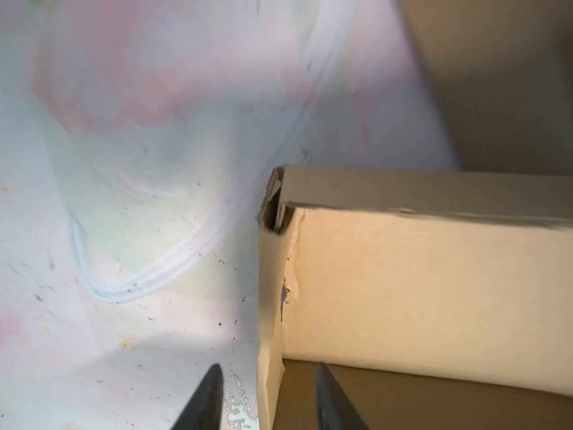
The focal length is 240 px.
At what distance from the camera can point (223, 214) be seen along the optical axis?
15.8 cm

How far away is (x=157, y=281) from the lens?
0.179 metres

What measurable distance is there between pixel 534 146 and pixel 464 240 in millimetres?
53

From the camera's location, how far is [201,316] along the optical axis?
0.616 feet

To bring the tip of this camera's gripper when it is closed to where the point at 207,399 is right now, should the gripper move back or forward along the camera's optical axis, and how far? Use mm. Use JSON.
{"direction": "back", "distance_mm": 21}

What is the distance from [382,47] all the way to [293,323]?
0.162 metres

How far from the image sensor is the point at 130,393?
22.8 cm

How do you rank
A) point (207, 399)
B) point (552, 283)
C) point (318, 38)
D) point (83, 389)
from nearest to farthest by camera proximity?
point (207, 399)
point (318, 38)
point (552, 283)
point (83, 389)

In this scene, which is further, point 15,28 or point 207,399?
point 15,28

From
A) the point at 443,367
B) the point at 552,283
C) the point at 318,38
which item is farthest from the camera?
the point at 443,367

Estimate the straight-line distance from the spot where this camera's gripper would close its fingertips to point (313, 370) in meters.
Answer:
0.114

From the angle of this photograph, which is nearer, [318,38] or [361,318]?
[318,38]

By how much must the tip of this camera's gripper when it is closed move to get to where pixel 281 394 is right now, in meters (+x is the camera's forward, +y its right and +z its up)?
(0.080, 0.005, -0.066)

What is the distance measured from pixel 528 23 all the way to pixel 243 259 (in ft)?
0.588

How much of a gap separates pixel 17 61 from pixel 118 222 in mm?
100

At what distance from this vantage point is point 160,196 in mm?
156

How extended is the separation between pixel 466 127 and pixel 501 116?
0.59 inches

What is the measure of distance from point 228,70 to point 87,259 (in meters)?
0.170

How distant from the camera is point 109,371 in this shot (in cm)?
21.8

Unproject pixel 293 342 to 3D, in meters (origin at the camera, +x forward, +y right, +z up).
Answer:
(0.180, 0.005, -0.092)

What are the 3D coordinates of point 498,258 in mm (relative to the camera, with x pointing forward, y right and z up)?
(148, 121, -24)

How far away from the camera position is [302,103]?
13.6 centimetres

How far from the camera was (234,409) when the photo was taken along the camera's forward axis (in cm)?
22.4

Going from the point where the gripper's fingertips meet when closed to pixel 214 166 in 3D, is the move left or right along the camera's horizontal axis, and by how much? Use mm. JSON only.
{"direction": "left", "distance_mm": 37}

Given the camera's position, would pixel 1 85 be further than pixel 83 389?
No

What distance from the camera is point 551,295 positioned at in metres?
0.155

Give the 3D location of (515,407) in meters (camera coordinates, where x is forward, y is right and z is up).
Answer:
(0.172, 0.158, -0.125)
